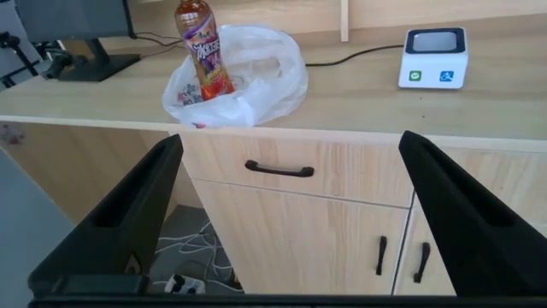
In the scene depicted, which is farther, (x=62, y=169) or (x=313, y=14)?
(x=62, y=169)

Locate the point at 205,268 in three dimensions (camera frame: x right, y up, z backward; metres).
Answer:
(-0.319, -0.538, -1.316)

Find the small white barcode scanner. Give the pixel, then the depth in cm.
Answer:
(434, 58), 43.6 cm

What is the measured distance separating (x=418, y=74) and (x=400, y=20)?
13.41 inches

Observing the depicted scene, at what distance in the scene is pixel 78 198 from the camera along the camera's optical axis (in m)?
1.124

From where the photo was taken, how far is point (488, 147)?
0.357m

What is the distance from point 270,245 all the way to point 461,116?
48.9 cm

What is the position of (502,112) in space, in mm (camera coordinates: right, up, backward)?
(316, 57, -387)

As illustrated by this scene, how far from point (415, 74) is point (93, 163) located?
122.5 cm

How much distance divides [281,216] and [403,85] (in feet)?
1.120

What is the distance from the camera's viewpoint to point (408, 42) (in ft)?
1.571

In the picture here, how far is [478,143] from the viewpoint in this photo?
0.359 m

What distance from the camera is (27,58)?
3.798 feet

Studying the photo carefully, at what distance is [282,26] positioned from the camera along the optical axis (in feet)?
2.667

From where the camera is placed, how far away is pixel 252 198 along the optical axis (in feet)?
1.933

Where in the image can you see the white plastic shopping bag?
[266,73]

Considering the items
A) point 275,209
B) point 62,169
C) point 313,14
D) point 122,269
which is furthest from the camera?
point 62,169

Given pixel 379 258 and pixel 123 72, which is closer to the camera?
pixel 379 258

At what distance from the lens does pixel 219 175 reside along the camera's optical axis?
0.580 meters
